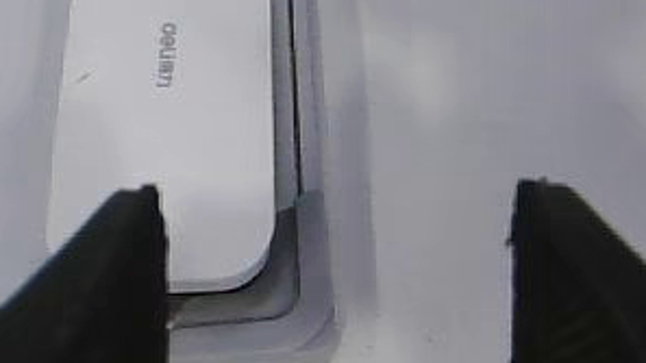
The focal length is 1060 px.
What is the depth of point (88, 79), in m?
0.306
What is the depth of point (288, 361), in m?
0.298
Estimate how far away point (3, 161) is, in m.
0.327
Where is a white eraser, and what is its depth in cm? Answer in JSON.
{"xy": [164, 68], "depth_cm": 31.0}
